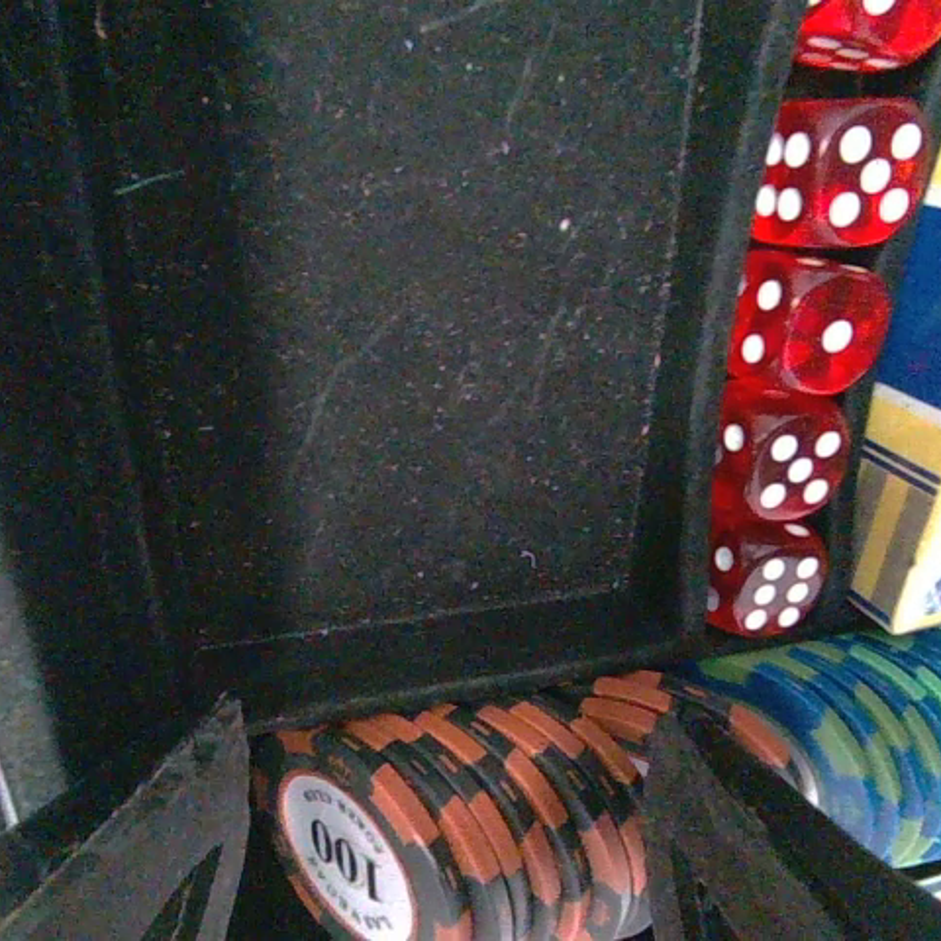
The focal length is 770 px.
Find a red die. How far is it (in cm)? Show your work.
Position in the image: (847, 161)
Edge pixels: (765, 172), (926, 172)
Apparent size = 926 − 765 = 161 px
True size ≈ 2.1 cm
Distance from the camera = focal length × true size ÷ apparent size = 770 × 2.1 ÷ 161 = 10.0 cm
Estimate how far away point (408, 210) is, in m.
0.093
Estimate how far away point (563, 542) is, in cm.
11.9
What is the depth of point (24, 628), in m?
0.073
